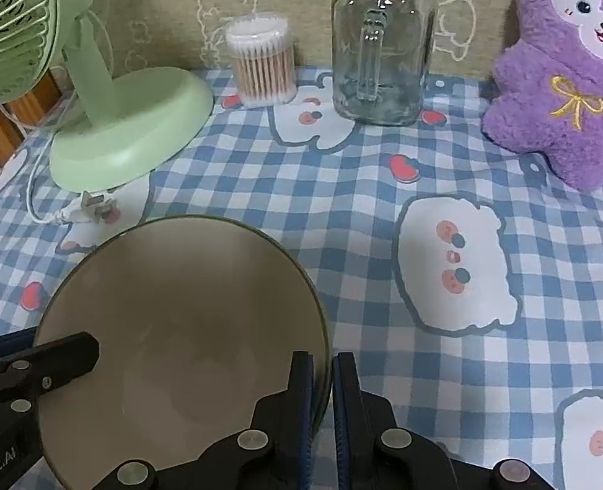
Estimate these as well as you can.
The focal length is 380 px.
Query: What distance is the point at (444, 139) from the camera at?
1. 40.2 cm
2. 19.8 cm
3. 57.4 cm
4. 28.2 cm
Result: 4.
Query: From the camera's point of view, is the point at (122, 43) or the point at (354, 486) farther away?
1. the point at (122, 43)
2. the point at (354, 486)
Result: 1.
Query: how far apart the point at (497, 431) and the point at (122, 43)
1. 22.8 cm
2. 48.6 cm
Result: 2.
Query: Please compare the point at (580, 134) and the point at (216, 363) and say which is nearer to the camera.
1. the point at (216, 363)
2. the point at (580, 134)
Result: 1.
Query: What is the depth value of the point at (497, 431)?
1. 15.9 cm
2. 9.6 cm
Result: 1.
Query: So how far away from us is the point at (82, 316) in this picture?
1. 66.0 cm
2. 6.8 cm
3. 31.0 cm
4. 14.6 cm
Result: 4.
